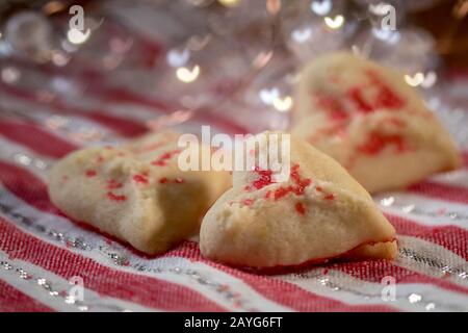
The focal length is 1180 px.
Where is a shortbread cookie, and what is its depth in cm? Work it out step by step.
Location: (295, 216)
Opposite edges: (202, 223), (381, 212)
Apparent span = sqrt((381 - 202)^2 + (223 - 212)^2) = 179 px
Real span ≈ 4.3 cm
Distance = focal length * real span / apparent span = 1180 * 4.3 / 179 = 28.3 cm
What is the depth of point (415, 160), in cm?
33.7
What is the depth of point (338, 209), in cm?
28.4
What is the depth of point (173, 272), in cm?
28.7
